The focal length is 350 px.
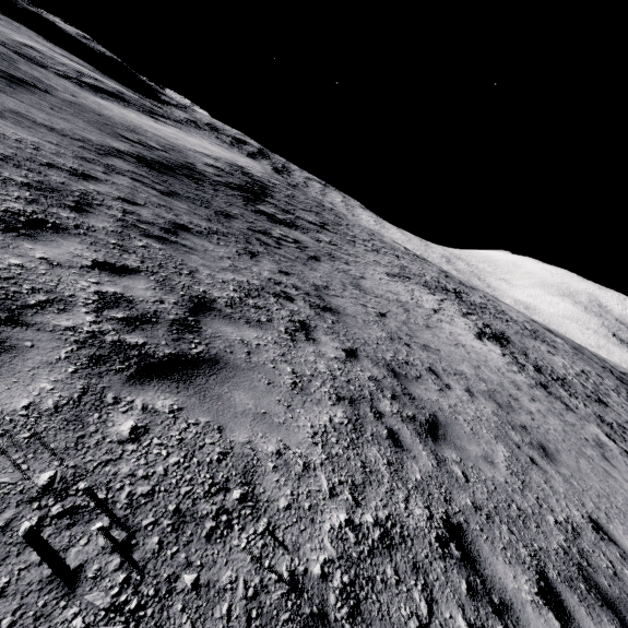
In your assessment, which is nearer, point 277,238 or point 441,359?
point 441,359

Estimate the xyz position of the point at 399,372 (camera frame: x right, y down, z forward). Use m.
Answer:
(1.78, 1.22, 7.29)

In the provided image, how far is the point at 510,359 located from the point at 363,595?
60.9ft

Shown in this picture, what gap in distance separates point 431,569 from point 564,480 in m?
5.65

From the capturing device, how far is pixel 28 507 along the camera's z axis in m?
1.68

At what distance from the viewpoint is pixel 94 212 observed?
5801 millimetres

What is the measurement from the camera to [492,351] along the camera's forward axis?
17.5 meters

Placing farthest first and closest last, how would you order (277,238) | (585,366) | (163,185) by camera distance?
(585,366), (277,238), (163,185)

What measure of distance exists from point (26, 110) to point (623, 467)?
20098mm

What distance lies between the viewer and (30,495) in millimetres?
1722

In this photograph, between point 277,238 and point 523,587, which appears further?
point 277,238

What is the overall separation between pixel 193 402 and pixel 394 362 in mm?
5691

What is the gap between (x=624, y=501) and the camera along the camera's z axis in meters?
7.49

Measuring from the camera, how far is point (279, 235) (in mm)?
15108

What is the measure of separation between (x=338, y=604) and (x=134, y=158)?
14.4 meters

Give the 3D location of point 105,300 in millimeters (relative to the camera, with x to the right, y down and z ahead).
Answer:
(-2134, -140, 3600)

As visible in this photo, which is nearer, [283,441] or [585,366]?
[283,441]

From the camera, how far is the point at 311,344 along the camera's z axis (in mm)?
5892

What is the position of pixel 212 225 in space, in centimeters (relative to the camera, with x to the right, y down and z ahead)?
(-306, -269, 1053)

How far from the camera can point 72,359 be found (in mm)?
2635

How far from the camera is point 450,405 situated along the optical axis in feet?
23.6

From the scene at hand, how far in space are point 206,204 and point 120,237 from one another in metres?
7.91

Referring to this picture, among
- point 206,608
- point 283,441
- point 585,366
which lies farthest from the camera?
point 585,366
